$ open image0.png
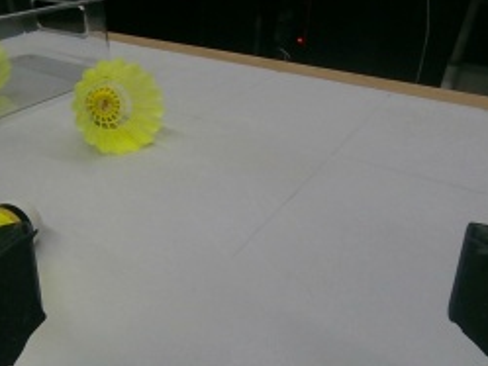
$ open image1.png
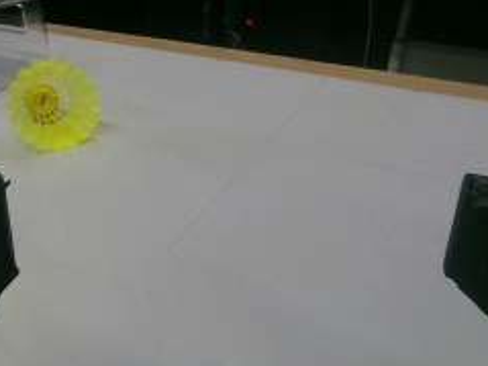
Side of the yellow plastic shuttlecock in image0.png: left.
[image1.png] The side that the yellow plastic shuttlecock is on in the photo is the left.
